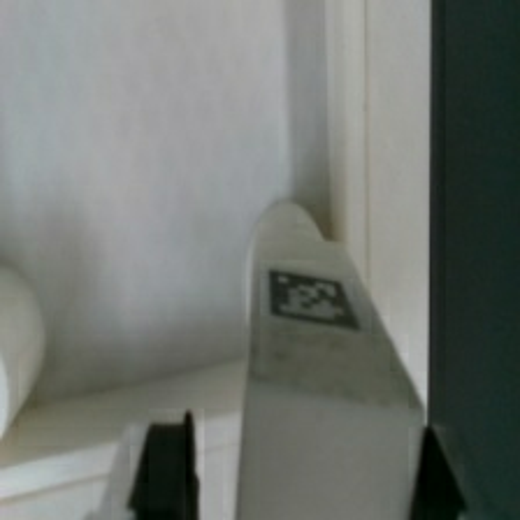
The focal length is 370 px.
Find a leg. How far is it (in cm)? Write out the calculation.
Location: (321, 360)
Endpoints: (249, 360), (405, 369)
Apparent size = sqrt((405 - 249)^2 + (369 - 360)^2) = 156 px
Physical size: about 2.9 cm
Depth = focal length * physical size / apparent size = 370 * 2.9 / 156 = 6.9 cm
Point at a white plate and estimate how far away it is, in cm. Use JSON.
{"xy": [17, 342], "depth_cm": 13.0}
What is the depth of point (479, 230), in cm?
15.3
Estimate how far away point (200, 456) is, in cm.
13.1
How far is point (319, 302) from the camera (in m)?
0.08
